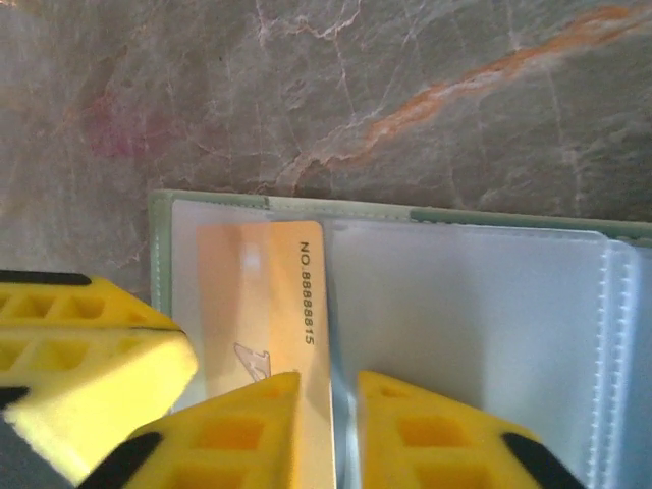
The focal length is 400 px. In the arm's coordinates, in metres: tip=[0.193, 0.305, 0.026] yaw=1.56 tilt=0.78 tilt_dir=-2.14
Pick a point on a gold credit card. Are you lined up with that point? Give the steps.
Gold credit card: at (260, 296)
Spot straight below the gripper: (337, 388)
Error right in the image ≈ -0.028 m
Error up in the image ≈ 0.018 m
Image right, in the arm's axes = (cos(yaw), sin(yaw)) = (cos(1.56), sin(1.56)) = (0.011, 1.000)
Image up, in the arm's axes = (-sin(yaw), cos(yaw)) = (-1.000, 0.011)
Move = error right × image right + error up × image up = -0.028 × (0.011, 1.000) + 0.018 × (-1.000, 0.011) = (-0.018, -0.028) m
Goal = tip + move = (0.193, 0.305) + (-0.018, -0.028) = (0.175, 0.277) m
Distance to move = √((-0.018)² + (-0.028)²) = 0.033 m
Lined up (within 0.02 m)? 0.033 ≥ 0.02, so no
